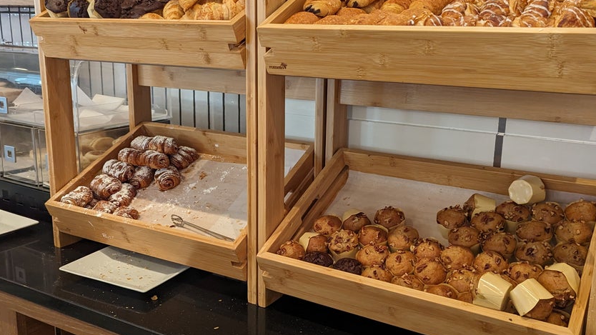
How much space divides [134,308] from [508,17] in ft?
3.68

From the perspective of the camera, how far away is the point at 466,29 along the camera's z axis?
3.29ft

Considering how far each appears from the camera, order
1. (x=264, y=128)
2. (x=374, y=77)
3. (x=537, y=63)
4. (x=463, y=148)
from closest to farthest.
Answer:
(x=537, y=63)
(x=374, y=77)
(x=264, y=128)
(x=463, y=148)

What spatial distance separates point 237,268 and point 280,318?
0.54 feet

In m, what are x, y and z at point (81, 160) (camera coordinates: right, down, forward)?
(-0.76, -0.03, 2.00)

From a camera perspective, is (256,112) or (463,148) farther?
(463,148)

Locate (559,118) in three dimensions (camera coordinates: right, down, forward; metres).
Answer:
(0.65, -0.12, 1.40)

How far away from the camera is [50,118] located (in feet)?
5.69

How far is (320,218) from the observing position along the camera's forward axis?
1512 mm

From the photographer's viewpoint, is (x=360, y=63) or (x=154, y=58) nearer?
(x=360, y=63)

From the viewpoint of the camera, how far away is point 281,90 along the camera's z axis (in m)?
1.39

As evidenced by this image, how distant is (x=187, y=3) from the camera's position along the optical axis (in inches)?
59.0

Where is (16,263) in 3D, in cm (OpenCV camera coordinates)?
(-85, 29, 172)

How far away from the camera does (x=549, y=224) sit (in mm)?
1334

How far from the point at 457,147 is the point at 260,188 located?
0.61 m

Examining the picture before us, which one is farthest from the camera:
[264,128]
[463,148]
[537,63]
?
[463,148]

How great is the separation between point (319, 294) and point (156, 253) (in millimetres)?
523

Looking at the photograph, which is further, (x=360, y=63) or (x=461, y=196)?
(x=461, y=196)

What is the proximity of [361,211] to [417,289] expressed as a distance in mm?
399

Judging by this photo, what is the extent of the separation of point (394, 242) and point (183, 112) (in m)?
1.21

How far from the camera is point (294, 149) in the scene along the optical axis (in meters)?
1.84

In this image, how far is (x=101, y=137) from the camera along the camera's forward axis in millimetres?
2081

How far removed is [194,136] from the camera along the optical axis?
6.62 ft
